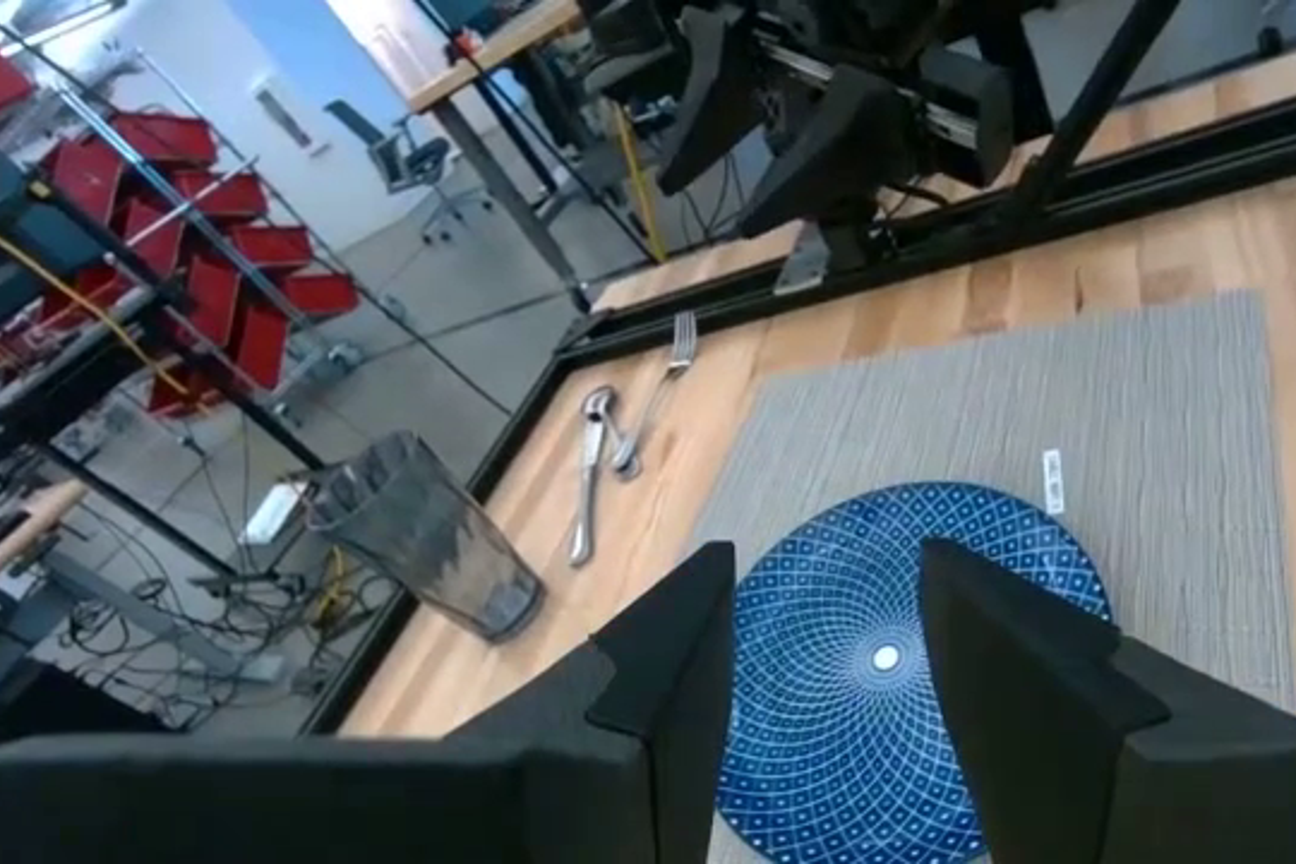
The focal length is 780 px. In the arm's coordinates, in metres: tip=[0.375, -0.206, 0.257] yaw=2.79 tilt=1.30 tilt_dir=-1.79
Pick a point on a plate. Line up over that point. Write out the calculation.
Plate: pixel (896, 649)
Going straight down, the gripper lands: below the picture
Error right in the picture ~ -0.053 m
Error up in the picture ~ 0.179 m
Picture right, in the arm's axes = (cos(yaw), sin(yaw)) = (cos(2.79), sin(2.79)) = (-0.939, 0.344)
Picture up, in the arm's axes = (-sin(yaw), cos(yaw)) = (-0.344, -0.939)
Move = error right * picture right + error up * picture up = -0.053 * (-0.939, 0.344) + 0.179 * (-0.344, -0.939) = (-0.012, -0.186) m
New position = tip + move = (0.375, -0.206) + (-0.012, -0.186) = (0.363, -0.392) m
Length of the move = sqrt((-0.012)**2 + (-0.186)**2) = 0.186 m
Already lined up (within 0.02 m)? 0.186 >= 0.02, so no
